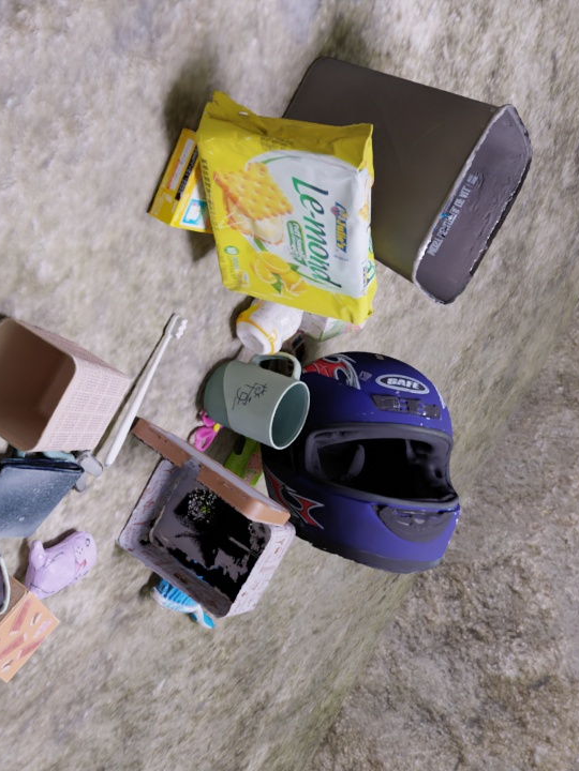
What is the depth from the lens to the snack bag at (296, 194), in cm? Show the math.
Edges: (213, 93), (363, 323)
True span across the view: about 25.6 cm
Apparent span = sqrt((363 - 213)^2 + (323 - 93)^2) = 275 px
Focal length: about 980 px
Distance = focal length * true span / apparent span = 980 * 25.6 / 275 = 91.2 cm
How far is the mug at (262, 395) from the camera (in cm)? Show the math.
Edges: (201, 399), (310, 399)
True span across the view: about 13.1 cm
Apparent span = 310 - 201 = 109 px
Distance = focal length * true span / apparent span = 980 * 13.1 / 109 = 117.8 cm
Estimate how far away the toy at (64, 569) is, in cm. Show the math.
Edges: (27, 561), (96, 561)
True span across the view: about 7.5 cm
Apparent span = 96 - 27 = 69 px
Distance = focal length * true span / apparent span = 980 * 7.5 / 69 = 106.5 cm
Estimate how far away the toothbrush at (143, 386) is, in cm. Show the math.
Edges: (182, 315), (102, 465)
True span across the view: about 18.1 cm
Apparent span = sqrt((182 - 102)^2 + (465 - 315)^2) = 170 px
Distance = focal length * true span / apparent span = 980 * 18.1 / 170 = 104.3 cm
